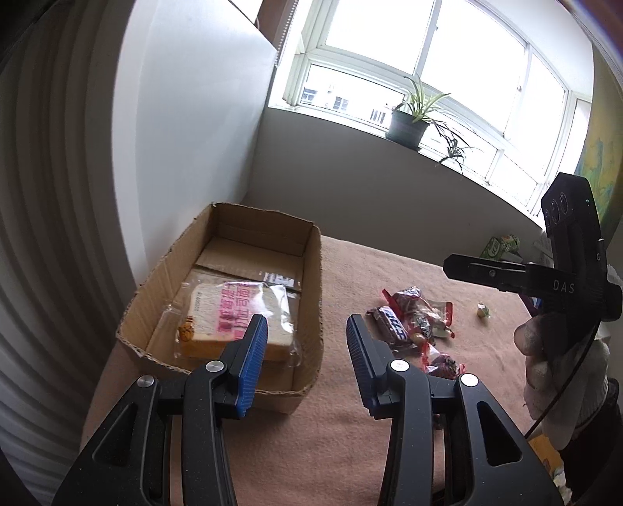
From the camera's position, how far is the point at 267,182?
0.811 metres

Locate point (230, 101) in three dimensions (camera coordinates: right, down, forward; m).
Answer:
(-0.149, -0.305, 0.376)

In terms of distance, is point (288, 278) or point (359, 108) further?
point (359, 108)

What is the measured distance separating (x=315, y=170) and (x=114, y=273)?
0.699 m

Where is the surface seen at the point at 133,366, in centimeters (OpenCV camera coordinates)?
(-17.3, 10.7, 17.4)

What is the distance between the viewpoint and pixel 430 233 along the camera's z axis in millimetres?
905

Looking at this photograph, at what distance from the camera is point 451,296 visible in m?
0.408

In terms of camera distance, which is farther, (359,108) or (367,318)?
(359,108)

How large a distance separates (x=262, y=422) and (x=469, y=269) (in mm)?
215

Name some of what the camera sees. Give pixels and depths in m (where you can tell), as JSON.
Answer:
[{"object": "cardboard box", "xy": [312, 273]}, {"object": "potted plant", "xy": [407, 127], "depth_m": 0.681}, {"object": "small round jelly cup", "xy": [483, 310], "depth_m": 0.369}]

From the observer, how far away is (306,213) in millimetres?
874

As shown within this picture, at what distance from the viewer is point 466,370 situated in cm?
26.7

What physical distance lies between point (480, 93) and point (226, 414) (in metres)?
2.047

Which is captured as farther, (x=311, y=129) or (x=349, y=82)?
(x=349, y=82)

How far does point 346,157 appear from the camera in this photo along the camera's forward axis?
75.1 centimetres

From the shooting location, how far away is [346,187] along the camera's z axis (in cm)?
81.3

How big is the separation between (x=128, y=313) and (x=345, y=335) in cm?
23.7

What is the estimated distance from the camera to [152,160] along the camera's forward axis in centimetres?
20.9
